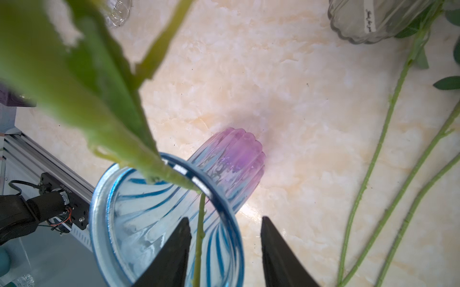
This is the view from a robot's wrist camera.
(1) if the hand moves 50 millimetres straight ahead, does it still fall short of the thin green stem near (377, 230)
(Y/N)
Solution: Y.
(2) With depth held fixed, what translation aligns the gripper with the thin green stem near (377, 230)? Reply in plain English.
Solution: The alignment correction needed for the thin green stem near (377, 230) in the end effector's frame is 231 millimetres right and 140 millimetres down.
